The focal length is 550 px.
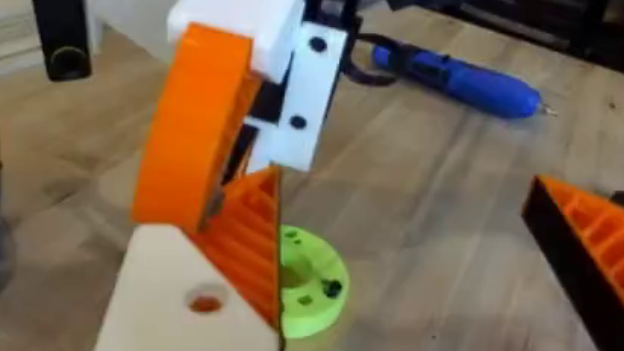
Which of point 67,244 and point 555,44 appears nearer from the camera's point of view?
point 67,244

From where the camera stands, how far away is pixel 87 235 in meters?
0.390

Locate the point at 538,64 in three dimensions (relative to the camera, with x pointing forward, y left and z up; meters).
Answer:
(0.844, -0.335, 0.166)

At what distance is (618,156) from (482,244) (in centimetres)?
28.1

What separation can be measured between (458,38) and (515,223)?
1.486ft

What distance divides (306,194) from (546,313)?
205 millimetres

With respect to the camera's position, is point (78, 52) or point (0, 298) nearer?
point (78, 52)

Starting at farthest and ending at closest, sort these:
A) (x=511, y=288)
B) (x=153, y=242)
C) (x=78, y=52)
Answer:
(x=511, y=288), (x=78, y=52), (x=153, y=242)

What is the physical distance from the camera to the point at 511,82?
2.168 ft

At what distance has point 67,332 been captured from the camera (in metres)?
0.324

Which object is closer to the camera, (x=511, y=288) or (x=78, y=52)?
(x=78, y=52)

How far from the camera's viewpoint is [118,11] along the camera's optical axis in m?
0.277

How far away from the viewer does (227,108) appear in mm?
139

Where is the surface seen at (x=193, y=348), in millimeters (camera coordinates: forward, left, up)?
(96, 21, -30)

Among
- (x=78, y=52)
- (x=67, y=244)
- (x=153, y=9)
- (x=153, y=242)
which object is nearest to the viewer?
(x=153, y=242)

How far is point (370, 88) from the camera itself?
67.4cm

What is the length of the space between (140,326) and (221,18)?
0.086 m

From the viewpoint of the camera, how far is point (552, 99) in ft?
2.450

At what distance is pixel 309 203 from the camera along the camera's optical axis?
47.0 cm

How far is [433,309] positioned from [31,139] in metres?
0.361

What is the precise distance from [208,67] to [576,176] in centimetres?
54.8

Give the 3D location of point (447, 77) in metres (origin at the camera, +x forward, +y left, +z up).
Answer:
(0.679, -0.163, 0.118)

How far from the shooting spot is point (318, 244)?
0.402 meters
